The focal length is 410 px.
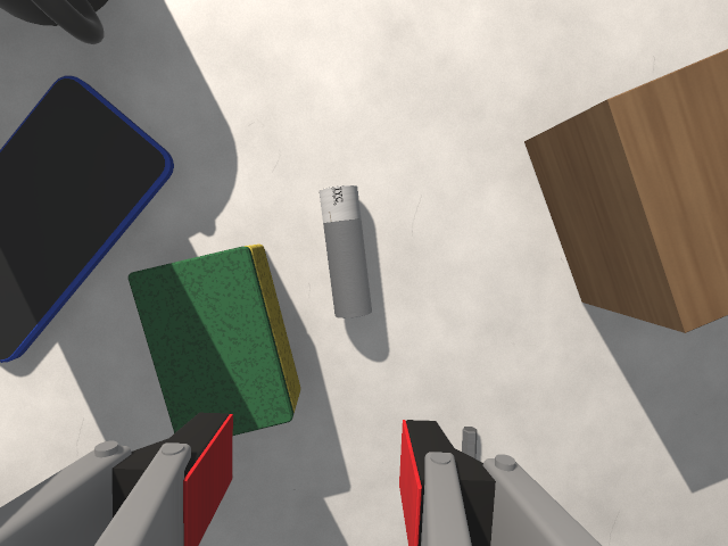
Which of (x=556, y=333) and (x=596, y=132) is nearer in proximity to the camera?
(x=596, y=132)

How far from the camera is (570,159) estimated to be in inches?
7.84

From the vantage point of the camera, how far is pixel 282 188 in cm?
23.2

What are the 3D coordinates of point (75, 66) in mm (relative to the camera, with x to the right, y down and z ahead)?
(-155, -111, 221)

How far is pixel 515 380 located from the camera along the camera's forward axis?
0.819ft

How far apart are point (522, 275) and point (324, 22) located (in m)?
0.181

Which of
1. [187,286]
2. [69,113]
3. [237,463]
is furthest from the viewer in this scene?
[237,463]

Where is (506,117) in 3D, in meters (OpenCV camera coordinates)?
(0.081, -0.088, 0.234)

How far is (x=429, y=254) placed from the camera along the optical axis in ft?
0.786

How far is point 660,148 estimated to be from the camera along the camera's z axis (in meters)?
0.162

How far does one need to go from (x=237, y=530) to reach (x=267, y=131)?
238 mm

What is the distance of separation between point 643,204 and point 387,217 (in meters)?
0.122

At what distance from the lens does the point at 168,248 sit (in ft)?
0.764

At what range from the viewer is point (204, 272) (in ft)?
0.641

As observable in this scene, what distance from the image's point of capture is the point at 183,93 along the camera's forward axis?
22.5cm

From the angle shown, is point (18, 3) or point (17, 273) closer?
point (18, 3)

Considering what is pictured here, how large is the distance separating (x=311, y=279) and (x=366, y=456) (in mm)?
113
